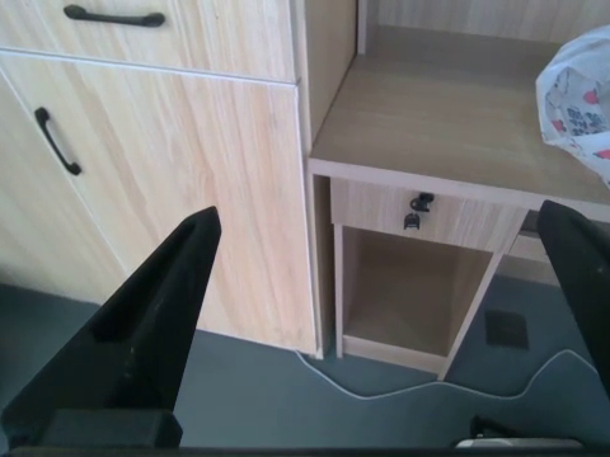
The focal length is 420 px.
Q1. What's the depth of the cabinet located at (186, 191) in this frame? Spell it out.
A1. twenty-seven inches

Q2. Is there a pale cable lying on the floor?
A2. Yes, a pale cable runs along the floor.

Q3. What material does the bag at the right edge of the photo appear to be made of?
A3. Thin plastic

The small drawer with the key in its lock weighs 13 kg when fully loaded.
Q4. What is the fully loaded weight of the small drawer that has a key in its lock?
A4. 13 kg

Q5. How far back is the point at (304, 400) relative to the point at (585, 18), as seen by the camera? Spell it out.
A5. eleven inches

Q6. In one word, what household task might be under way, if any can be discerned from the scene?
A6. Unclear

